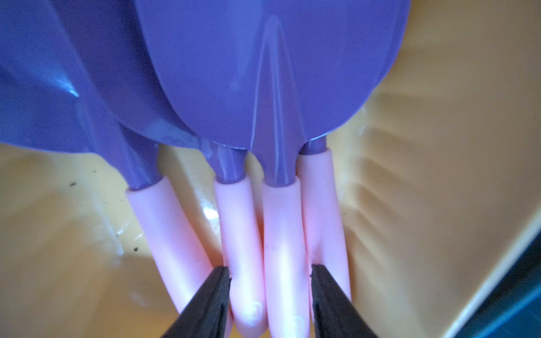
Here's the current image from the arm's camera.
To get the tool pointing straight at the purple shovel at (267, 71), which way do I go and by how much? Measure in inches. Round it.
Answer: 0 inches to the left; 3 inches up.
